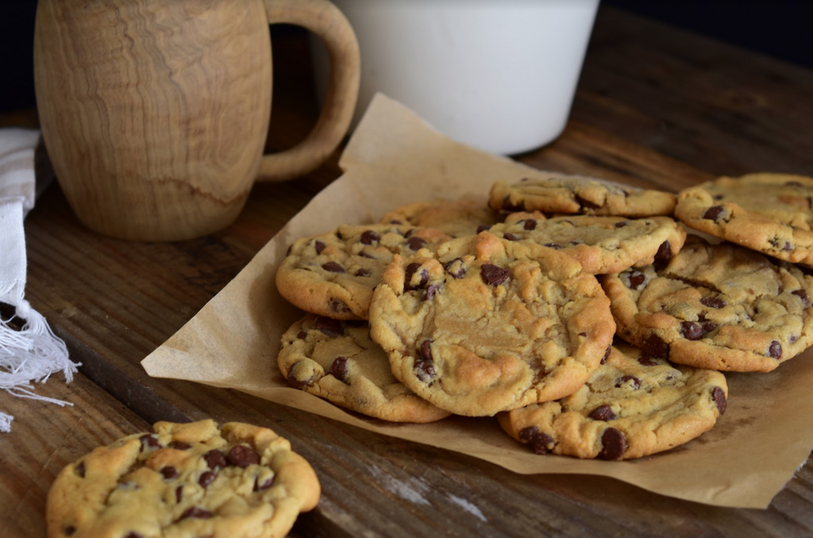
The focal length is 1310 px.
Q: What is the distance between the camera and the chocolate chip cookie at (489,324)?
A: 44.7 cm or so.
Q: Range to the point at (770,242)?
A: It's 47.8 cm away.
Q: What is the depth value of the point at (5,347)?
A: Its depth is about 46.6 cm.
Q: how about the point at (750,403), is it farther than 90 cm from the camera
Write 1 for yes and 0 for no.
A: 0
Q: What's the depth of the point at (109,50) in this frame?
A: About 48.1 cm.
